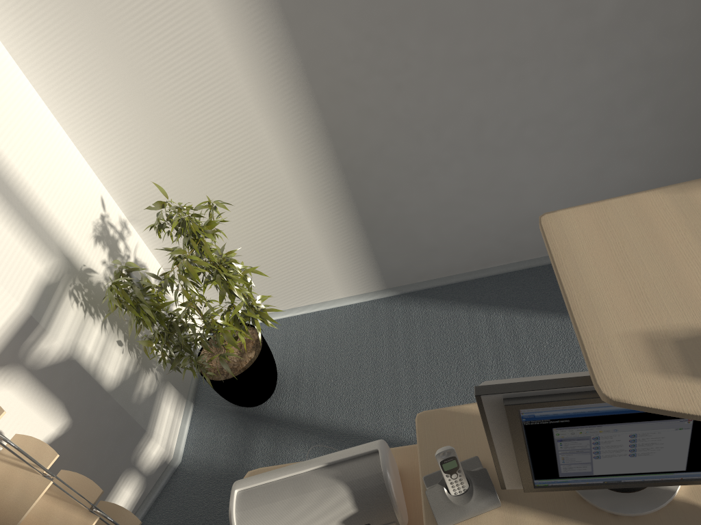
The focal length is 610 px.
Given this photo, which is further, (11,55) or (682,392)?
(11,55)

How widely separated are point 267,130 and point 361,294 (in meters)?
1.06

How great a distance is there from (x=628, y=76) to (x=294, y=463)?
1.90m

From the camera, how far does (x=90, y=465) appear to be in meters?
2.42

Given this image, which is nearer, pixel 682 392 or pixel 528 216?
pixel 682 392

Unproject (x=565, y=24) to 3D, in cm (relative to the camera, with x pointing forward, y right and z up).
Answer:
(222, 79, 87)

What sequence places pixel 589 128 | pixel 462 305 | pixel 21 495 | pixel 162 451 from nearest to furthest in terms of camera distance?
pixel 21 495
pixel 589 128
pixel 162 451
pixel 462 305

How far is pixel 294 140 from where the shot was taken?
8.41 feet

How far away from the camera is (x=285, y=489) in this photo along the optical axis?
1.55 m

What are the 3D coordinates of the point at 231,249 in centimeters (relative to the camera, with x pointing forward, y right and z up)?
(299, -59, 7)

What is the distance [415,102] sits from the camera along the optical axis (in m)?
2.44

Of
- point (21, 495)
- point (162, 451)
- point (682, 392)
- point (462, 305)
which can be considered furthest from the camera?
point (462, 305)

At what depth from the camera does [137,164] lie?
2.65 metres

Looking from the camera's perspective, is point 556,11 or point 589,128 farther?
point 589,128

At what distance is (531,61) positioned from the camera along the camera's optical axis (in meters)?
2.32

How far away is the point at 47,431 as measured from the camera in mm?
2245

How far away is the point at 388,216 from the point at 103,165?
129cm

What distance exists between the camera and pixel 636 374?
2.79 feet

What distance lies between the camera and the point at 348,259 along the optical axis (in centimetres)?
303

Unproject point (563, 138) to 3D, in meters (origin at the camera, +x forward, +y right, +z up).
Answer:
(2.55, 0.89, 0.52)

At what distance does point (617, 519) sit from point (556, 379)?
433 mm

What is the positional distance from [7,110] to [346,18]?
1.29 meters

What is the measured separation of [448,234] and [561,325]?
66cm
